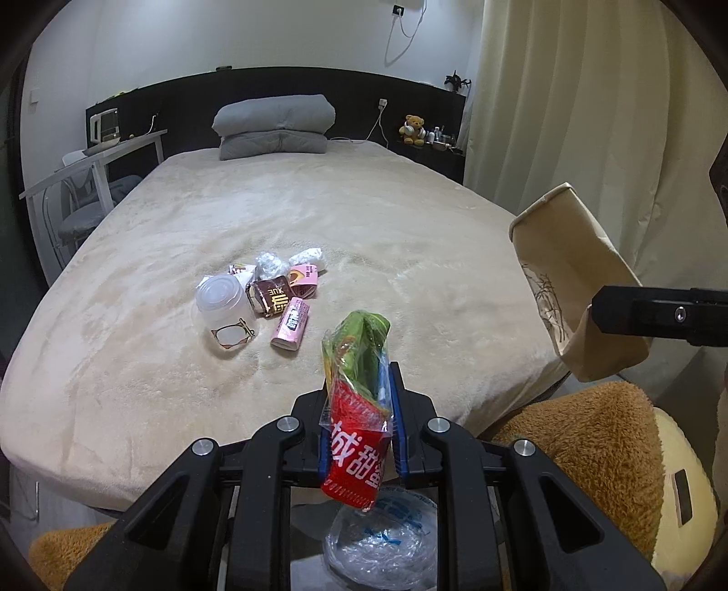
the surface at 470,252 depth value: 58 centimeters
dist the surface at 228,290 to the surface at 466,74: 267 centimeters
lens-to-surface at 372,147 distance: 160 centimeters
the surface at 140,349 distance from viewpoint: 27 centimeters
